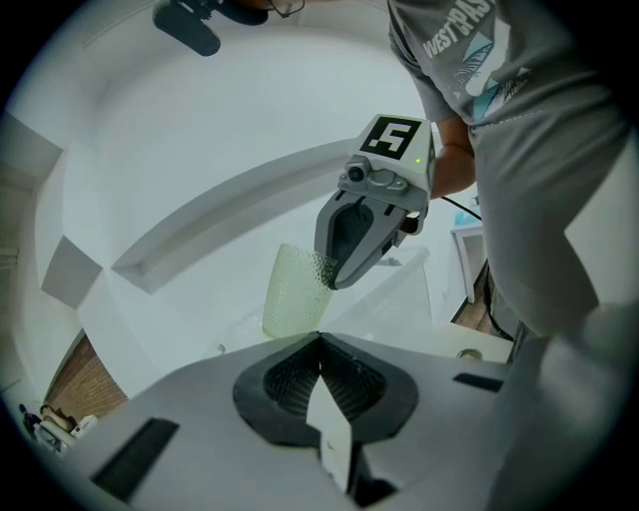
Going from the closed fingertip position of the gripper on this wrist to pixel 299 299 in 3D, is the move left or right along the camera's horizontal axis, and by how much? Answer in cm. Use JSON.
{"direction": "left", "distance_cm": 2.9}

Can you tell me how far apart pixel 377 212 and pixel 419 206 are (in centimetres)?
4.1

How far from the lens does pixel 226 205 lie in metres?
0.540

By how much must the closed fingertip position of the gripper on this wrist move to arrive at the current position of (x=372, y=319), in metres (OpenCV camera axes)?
(0.088, 0.063, 0.145)

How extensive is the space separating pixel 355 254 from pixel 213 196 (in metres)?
0.537

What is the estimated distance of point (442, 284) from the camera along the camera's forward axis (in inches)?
35.06

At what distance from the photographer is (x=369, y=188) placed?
0.487 feet

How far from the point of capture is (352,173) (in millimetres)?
146

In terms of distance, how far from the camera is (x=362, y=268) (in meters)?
0.138

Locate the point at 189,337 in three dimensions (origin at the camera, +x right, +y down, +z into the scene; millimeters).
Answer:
(-577, 362, 492)

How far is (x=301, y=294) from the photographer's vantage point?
0.148 meters

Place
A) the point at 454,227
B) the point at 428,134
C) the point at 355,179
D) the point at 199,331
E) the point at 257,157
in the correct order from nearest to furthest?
the point at 428,134
the point at 355,179
the point at 257,157
the point at 199,331
the point at 454,227

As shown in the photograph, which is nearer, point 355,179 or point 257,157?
point 355,179

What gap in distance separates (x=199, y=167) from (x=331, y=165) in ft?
1.861

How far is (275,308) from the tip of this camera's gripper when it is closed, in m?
0.073

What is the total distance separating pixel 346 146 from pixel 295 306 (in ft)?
2.368

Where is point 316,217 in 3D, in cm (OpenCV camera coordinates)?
(-1.8, -17.2, 65.0)

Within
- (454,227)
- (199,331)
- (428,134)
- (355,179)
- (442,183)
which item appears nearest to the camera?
(428,134)

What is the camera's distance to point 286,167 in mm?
538

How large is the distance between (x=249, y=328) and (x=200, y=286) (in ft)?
0.872

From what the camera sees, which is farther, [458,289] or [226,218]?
[458,289]

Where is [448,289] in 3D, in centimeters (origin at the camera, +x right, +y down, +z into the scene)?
(96.7, 25.5, 91.7)

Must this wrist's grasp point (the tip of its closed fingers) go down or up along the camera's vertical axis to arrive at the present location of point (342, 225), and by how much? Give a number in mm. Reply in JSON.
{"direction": "up", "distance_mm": 90}

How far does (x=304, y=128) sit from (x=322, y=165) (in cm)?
21.4

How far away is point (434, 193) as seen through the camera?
0.628ft

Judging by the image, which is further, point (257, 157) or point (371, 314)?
point (257, 157)

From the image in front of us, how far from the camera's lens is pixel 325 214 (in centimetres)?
17.3
